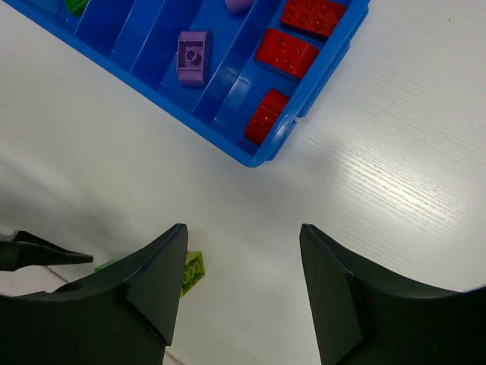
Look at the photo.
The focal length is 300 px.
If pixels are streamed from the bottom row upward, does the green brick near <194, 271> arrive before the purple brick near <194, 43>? yes
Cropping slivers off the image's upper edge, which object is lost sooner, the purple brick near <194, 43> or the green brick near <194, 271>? the purple brick
